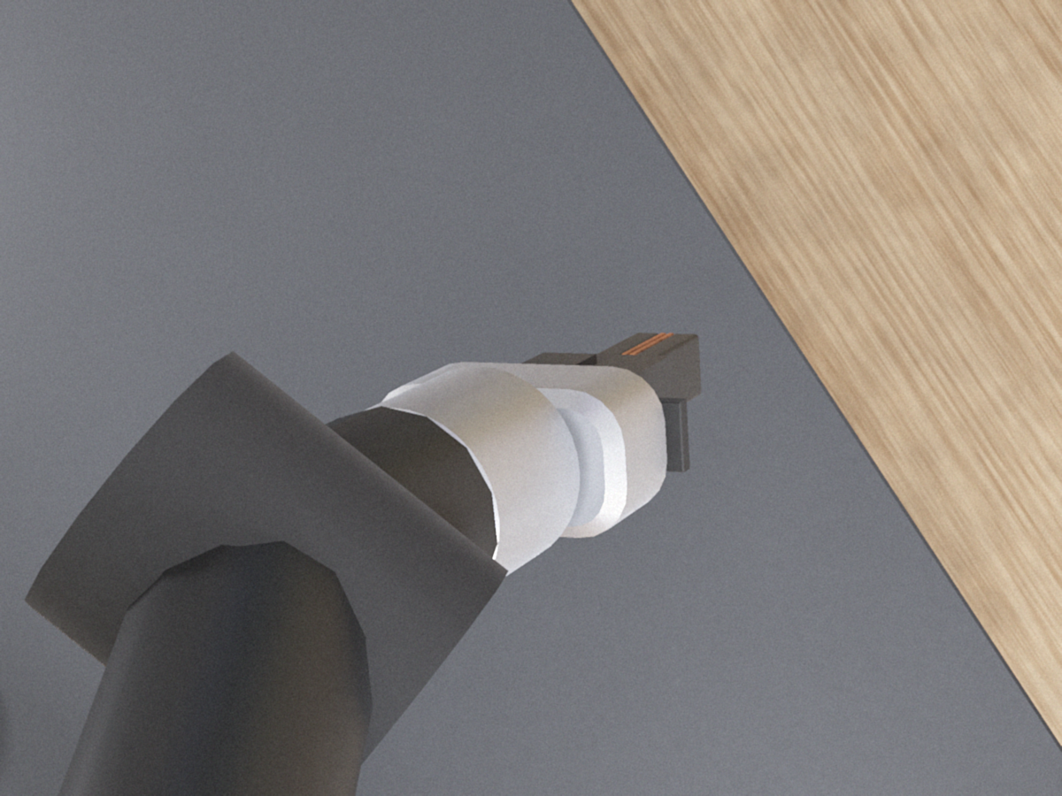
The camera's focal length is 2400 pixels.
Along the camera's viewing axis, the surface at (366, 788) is 116.8 cm out.
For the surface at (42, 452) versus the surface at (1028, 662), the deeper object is the surface at (1028, 662).
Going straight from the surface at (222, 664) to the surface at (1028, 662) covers 165.4 cm.
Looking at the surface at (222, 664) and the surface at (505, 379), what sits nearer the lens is the surface at (222, 664).
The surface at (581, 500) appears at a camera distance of 73.1 cm.
